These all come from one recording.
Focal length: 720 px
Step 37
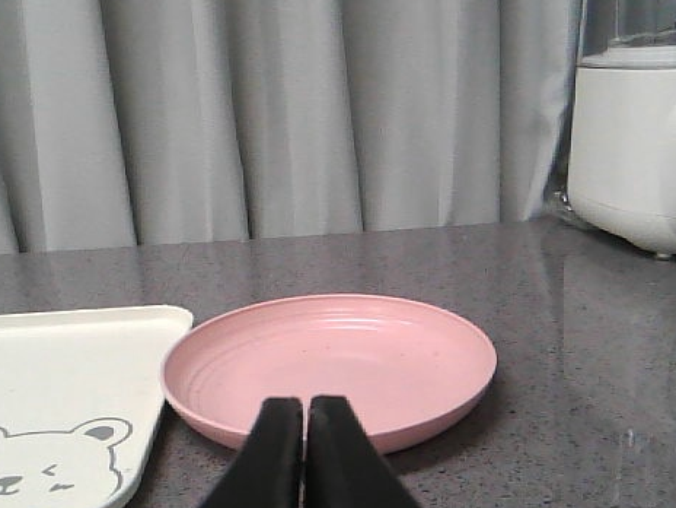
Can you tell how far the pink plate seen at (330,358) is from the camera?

18.6 in

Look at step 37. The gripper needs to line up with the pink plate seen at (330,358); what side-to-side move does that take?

right: 0.8 in

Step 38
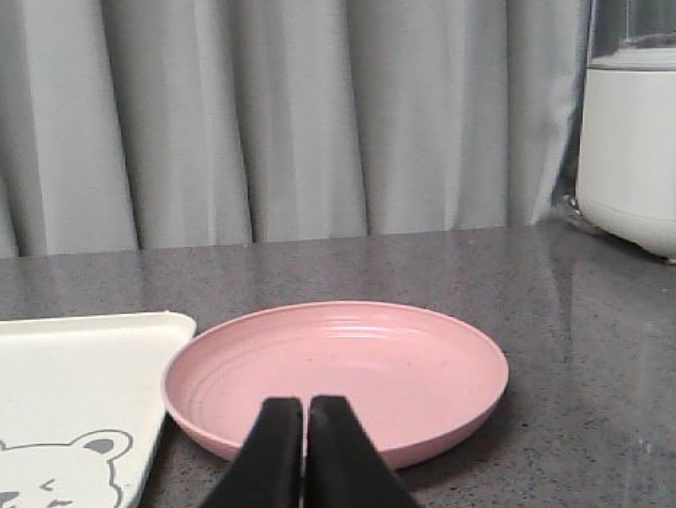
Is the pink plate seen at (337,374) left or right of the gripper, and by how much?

right: 0.9 in

